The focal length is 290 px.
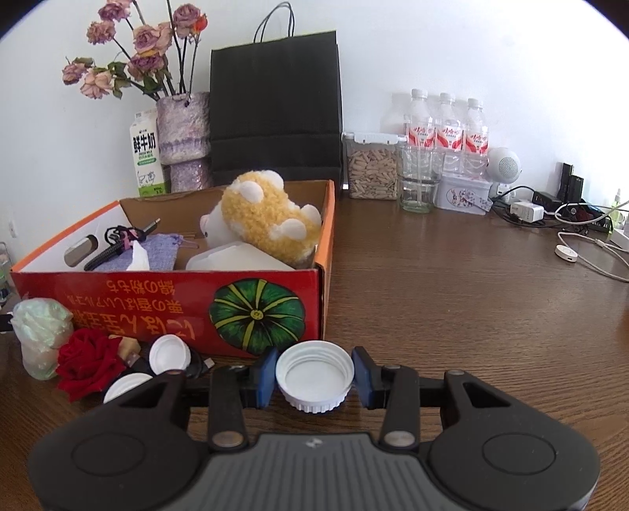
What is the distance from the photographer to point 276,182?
25.7 centimetres

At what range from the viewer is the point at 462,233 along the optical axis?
389 mm

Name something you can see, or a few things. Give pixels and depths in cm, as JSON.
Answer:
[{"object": "larger cap", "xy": [313, 375], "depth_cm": 13.2}]

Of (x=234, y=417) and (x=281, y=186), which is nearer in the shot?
(x=234, y=417)

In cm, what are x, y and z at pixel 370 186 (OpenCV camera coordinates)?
(10.3, -18.1, 51.8)

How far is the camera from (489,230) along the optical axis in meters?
0.399

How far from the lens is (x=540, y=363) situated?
0.558 feet

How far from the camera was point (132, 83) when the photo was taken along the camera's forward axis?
0.411m

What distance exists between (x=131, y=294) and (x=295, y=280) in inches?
4.48

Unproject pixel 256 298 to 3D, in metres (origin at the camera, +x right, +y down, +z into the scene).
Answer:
(-0.033, 0.008, 0.163)

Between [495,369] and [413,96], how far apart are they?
1.751 ft

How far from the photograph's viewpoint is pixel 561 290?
0.825ft

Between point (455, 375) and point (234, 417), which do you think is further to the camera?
point (455, 375)

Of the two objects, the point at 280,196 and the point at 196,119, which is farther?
the point at 196,119

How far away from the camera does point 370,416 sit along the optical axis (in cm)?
15.3

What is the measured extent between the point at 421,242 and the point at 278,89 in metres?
0.372

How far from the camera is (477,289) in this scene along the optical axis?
0.261m

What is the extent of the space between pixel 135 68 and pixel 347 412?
730 millimetres
